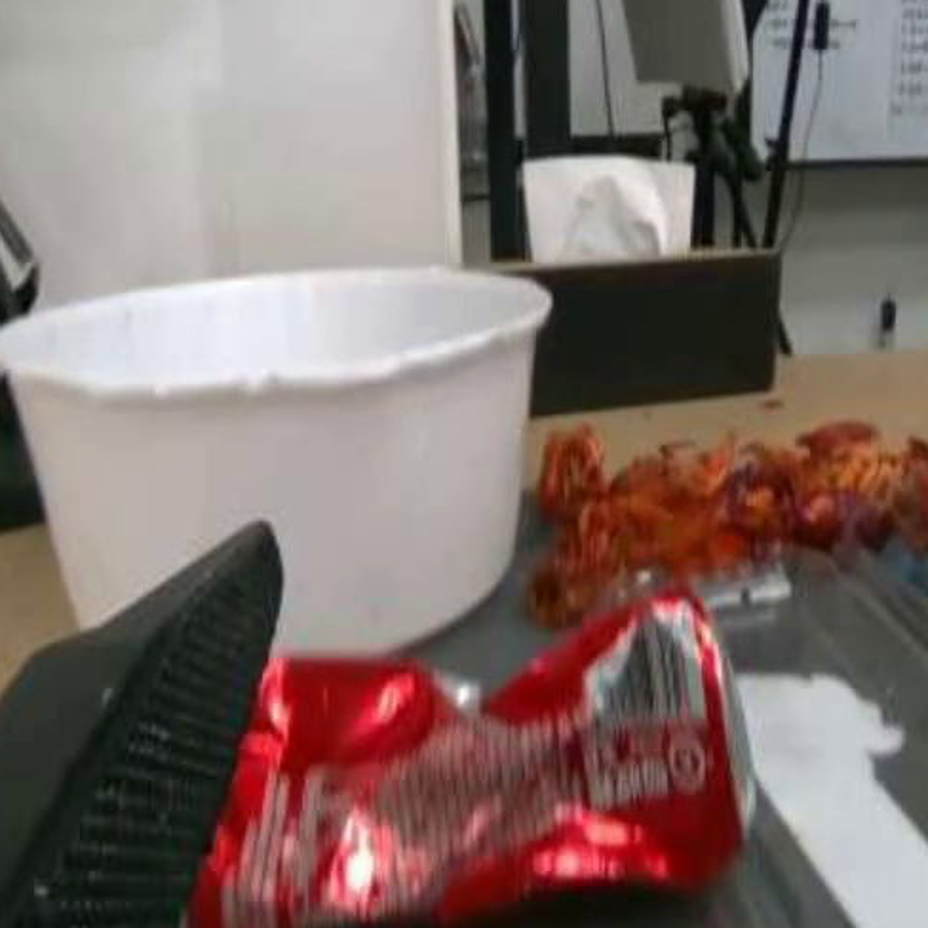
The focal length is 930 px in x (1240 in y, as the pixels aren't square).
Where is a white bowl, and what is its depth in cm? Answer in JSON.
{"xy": [276, 432], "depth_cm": 30.9}
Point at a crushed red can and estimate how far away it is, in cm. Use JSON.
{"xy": [470, 782], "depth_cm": 21.9}
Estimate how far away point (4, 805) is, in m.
0.074
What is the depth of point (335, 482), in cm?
32.2
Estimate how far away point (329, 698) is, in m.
0.231
